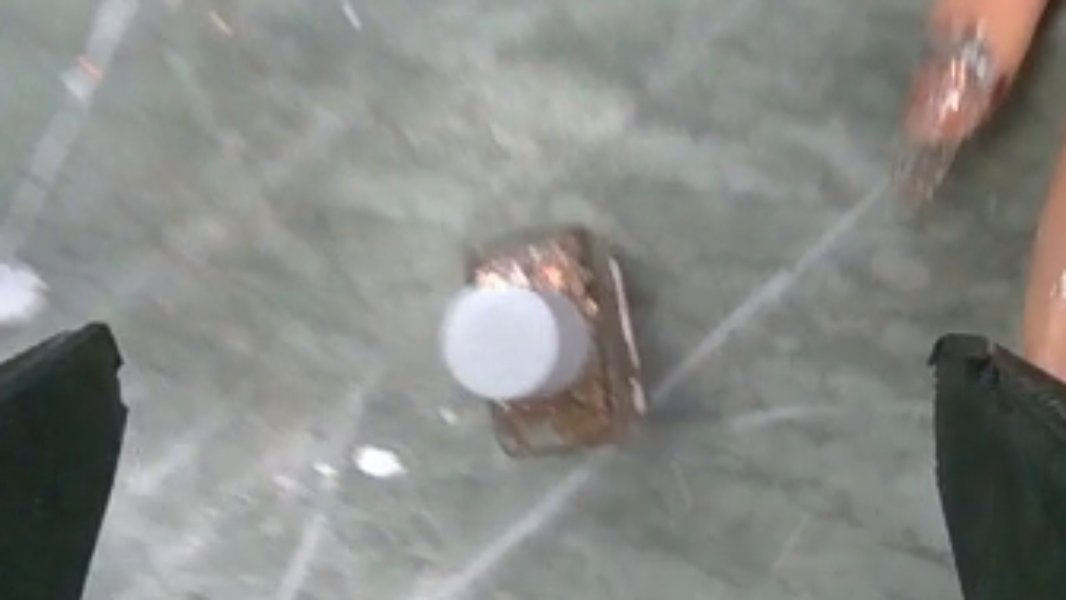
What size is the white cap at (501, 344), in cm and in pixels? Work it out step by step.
Real size: about 1.9 cm
Edge pixels: (442, 344), (588, 344)
Size in the image = 588 - 442 = 146 px
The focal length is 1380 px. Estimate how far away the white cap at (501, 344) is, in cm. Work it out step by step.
Depth = focal length * real size / size in the image = 1380 * 1.9 / 146 = 18.0 cm
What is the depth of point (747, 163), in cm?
24.3
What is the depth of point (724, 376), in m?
0.241
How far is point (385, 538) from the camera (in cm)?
24.7
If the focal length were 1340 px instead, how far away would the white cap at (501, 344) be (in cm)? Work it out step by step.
Depth = focal length * real size / size in the image = 1340 * 1.9 / 146 = 17.4 cm
